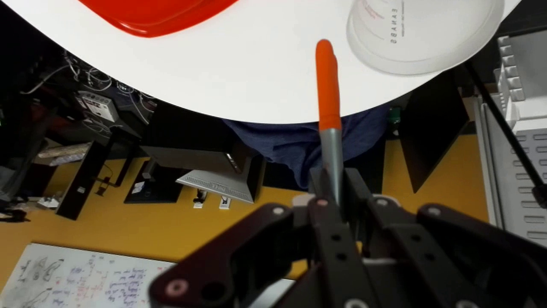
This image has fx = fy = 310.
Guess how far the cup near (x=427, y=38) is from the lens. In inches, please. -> 9.2 in.
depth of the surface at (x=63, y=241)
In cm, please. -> 245.7 cm.
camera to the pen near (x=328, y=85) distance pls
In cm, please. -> 16.5 cm.
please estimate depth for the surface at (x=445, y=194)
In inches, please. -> 51.1 in.
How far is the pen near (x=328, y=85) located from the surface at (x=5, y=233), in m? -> 3.782 m.
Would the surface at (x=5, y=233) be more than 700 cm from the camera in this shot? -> No.
